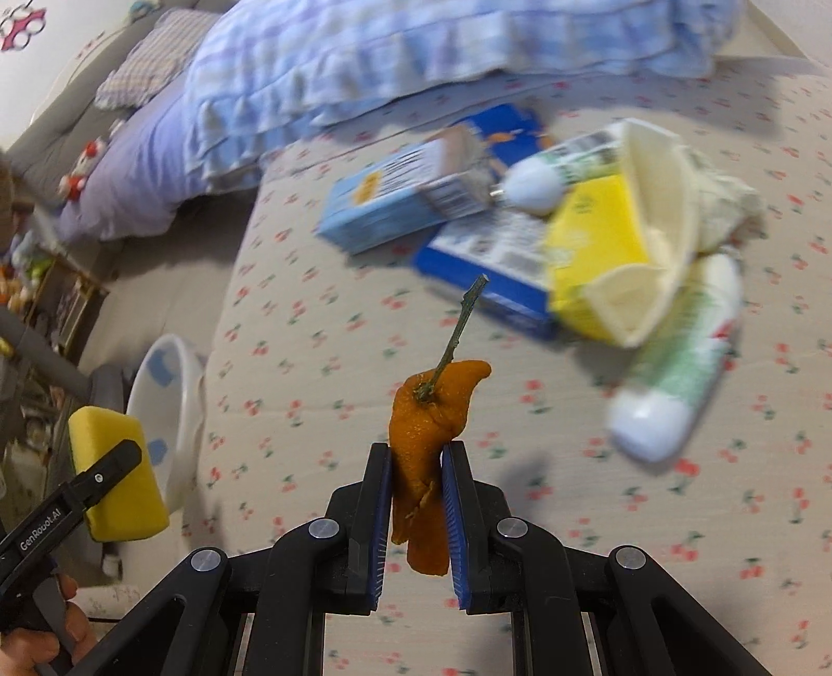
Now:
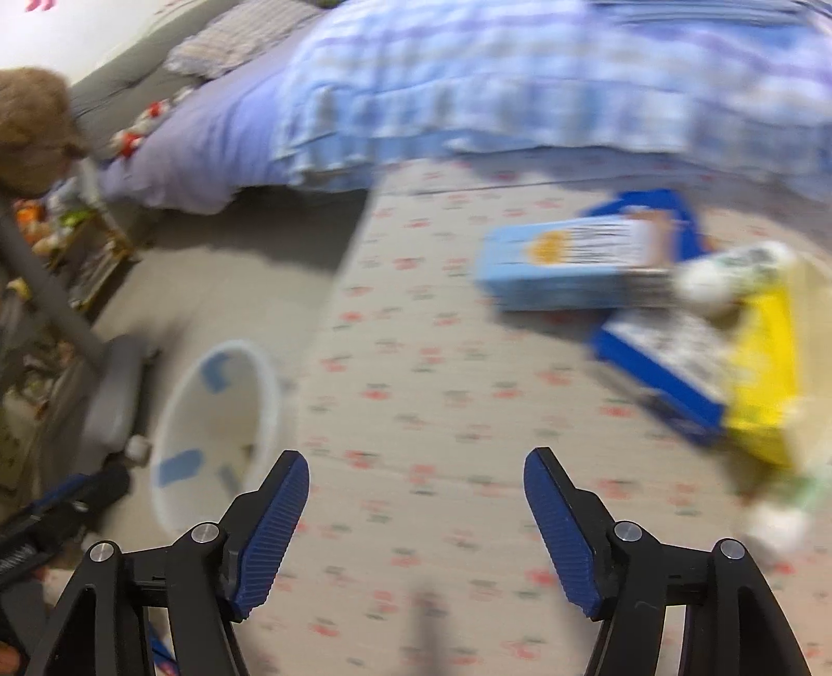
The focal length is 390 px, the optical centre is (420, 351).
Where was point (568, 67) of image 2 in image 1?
[391, 24]
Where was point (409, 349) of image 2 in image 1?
[283, 307]
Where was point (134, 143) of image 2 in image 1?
[79, 185]
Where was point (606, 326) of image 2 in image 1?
[431, 244]
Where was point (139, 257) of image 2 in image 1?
[107, 289]
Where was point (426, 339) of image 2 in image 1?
[295, 295]
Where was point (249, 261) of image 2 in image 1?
[202, 269]
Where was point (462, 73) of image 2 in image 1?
[309, 57]
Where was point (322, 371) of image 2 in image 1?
[224, 342]
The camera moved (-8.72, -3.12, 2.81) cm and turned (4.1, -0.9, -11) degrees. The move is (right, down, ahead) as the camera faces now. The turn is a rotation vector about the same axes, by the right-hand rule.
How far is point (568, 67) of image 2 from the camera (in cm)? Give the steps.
In image 1: (391, 24)
Lens distortion: too large to triangulate
Estimated depth ≈ 23.1 cm
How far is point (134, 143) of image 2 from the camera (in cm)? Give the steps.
In image 1: (79, 185)
Lens distortion: too large to triangulate
Estimated depth ≈ 84.7 cm
